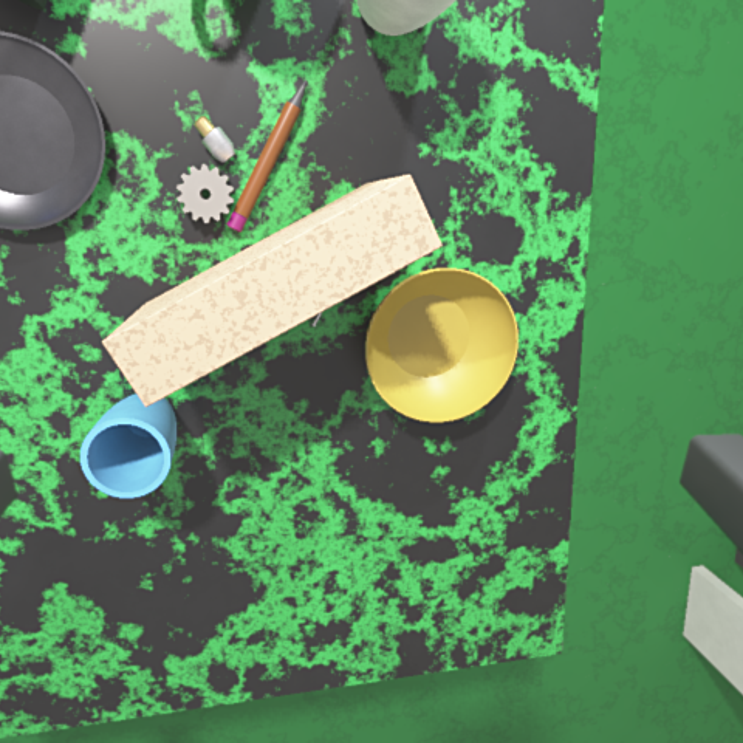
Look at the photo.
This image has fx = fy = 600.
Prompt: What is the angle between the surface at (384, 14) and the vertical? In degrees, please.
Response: 4

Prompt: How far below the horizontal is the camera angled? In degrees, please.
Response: 71

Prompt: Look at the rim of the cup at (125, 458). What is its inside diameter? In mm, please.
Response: 56

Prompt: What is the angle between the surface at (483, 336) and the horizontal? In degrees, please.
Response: 46

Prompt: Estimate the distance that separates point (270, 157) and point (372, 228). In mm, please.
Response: 162

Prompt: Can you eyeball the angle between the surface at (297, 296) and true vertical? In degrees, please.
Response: 90

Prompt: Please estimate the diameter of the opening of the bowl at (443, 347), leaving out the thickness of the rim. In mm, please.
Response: 134

